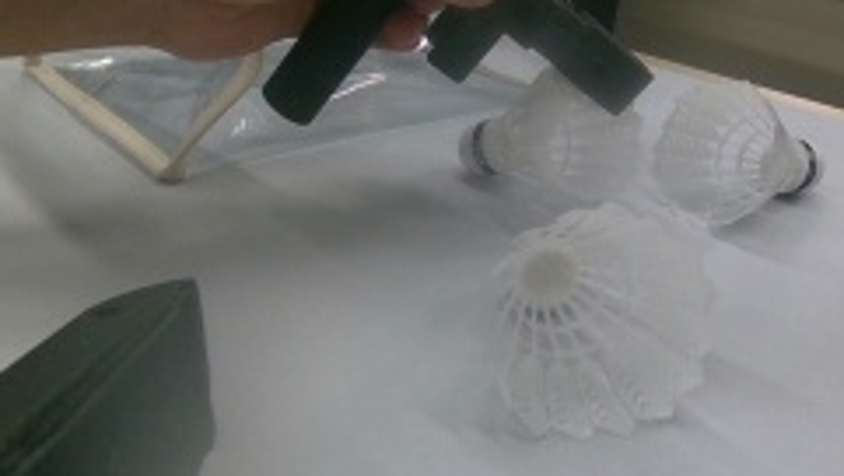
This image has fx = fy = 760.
(1) how wide would u say the white shuttlecock at pixel 730,155 is
[cm]
Solution: 5.6 centimeters
